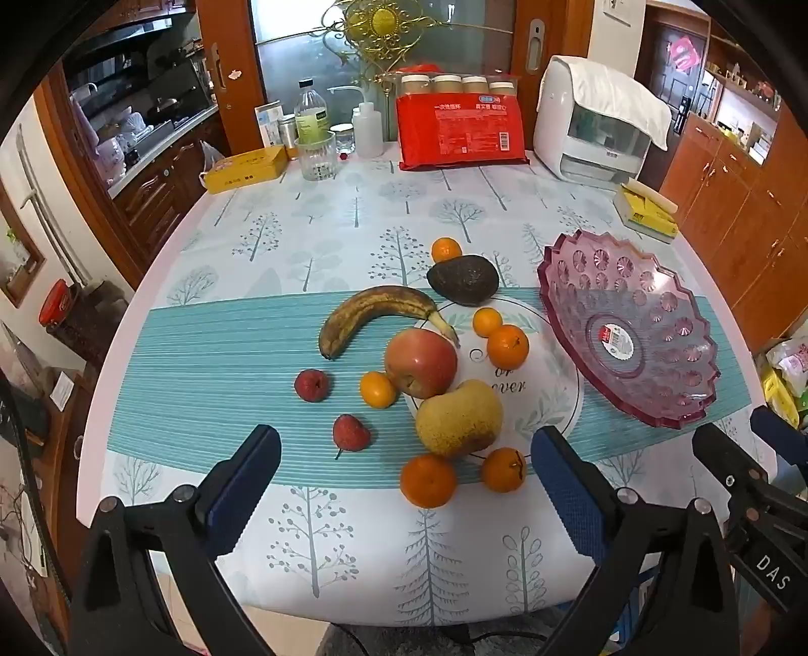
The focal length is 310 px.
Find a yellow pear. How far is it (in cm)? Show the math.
Pixel: (461, 422)
Edges: (421, 440), (501, 402)
Size in the image = √((501 - 421)² + (440 - 402)²) = 89 px
Physical size ≈ 6.9 cm
Depth = focal length · physical size / size in the image = 310 · 6.9 / 89 = 24.0 cm
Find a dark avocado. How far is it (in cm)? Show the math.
Pixel: (467, 278)
Edges: (435, 290), (496, 272)
Size in the image = √((496 - 435)² + (290 - 272)²) = 64 px
Physical size ≈ 7.1 cm
Depth = focal length · physical size / size in the image = 310 · 7.1 / 64 = 34.4 cm
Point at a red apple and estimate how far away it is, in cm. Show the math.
Pixel: (419, 361)
Edges: (386, 350), (454, 375)
Size in the image = √((454 - 386)² + (375 - 350)²) = 72 px
Physical size ≈ 6.3 cm
Depth = focal length · physical size / size in the image = 310 · 6.3 / 72 = 27.1 cm
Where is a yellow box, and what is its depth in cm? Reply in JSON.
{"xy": [262, 165], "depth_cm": 52.8}
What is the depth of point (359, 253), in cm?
41.2
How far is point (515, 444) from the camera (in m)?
0.270
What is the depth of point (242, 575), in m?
0.198
